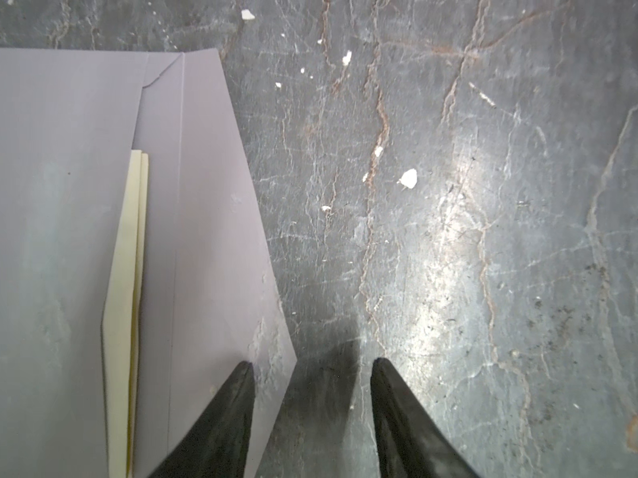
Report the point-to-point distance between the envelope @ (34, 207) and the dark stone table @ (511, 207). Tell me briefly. I'd say 20.4 cm.
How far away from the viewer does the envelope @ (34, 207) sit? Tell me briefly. Depth: 11.3 cm.
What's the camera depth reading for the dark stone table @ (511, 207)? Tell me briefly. 11.3 cm or so.
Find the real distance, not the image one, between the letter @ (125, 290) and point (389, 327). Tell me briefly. 11.3 cm
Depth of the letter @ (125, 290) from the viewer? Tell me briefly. It's roughly 11.3 cm from the lens.
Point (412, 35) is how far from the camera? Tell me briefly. Roughly 11.2 cm from the viewpoint.
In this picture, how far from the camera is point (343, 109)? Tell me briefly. It's about 11.3 cm away.
